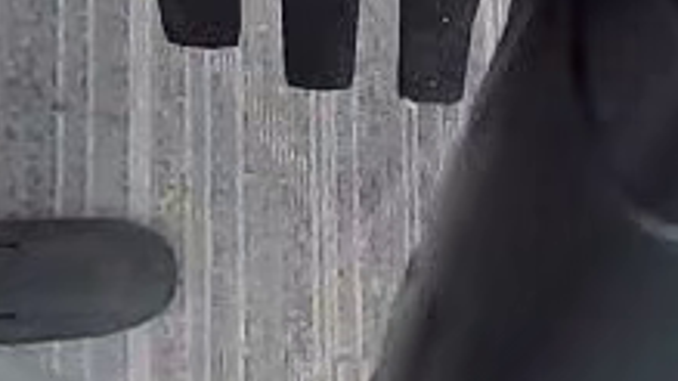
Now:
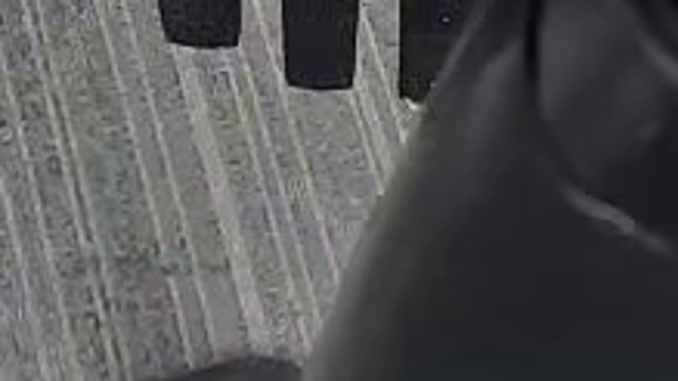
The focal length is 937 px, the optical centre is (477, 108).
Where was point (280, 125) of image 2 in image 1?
out of view
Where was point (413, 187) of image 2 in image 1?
on the gripper
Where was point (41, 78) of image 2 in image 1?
out of view
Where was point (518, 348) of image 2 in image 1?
on the gripper
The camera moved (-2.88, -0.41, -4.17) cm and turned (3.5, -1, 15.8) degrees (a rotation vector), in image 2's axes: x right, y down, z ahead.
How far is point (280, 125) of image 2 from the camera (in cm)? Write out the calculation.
Match in image 1: out of view, so can't triangulate
Depth by eye ~ 68.4 cm
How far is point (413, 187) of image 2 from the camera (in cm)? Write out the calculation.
Match in image 1: it moves with the camera, so can't triangulate
Depth by eye ~ 6.0 cm
